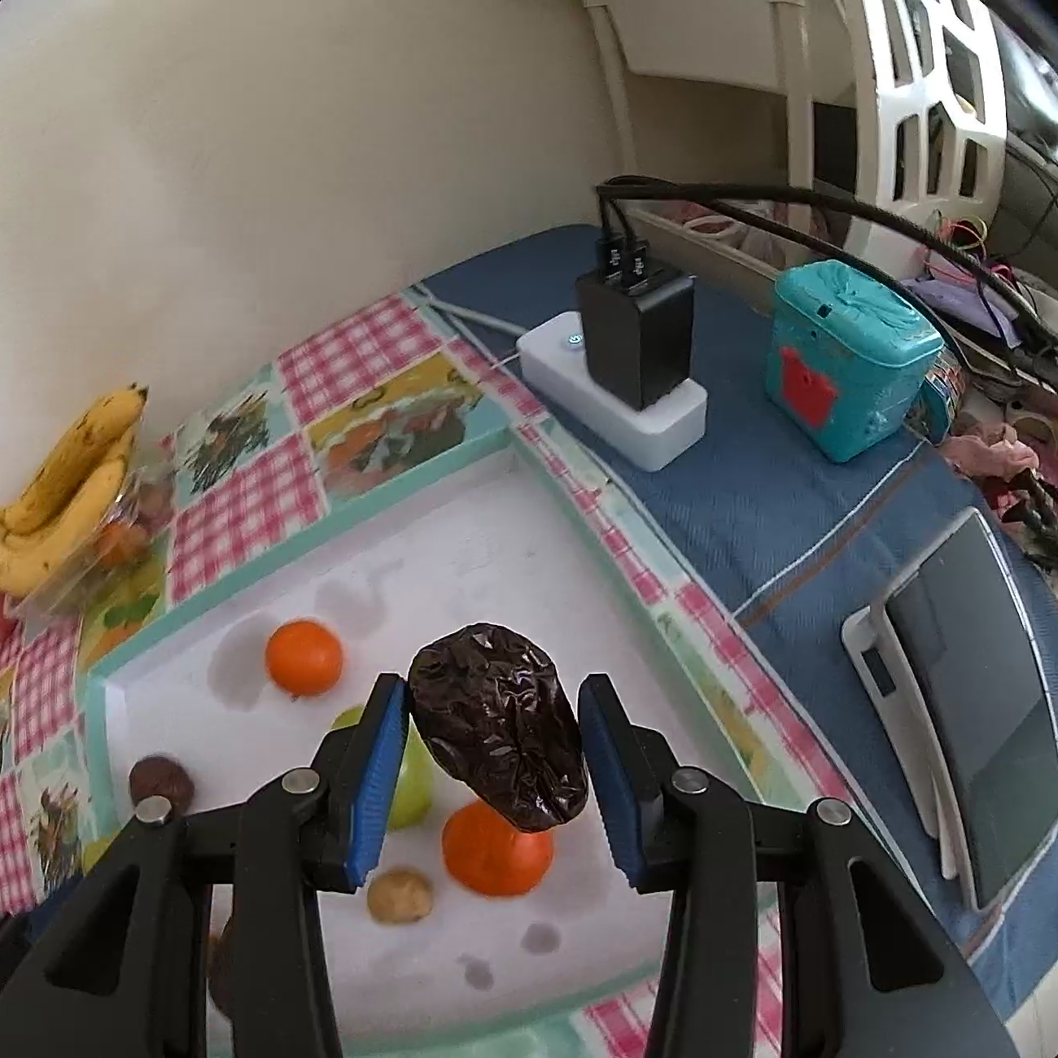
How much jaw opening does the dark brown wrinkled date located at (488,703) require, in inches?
1.3 inches.

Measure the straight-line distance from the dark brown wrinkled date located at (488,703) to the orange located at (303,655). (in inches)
4.8 inches.

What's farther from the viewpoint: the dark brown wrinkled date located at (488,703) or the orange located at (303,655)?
The orange.

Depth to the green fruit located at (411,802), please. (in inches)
6.3 inches.

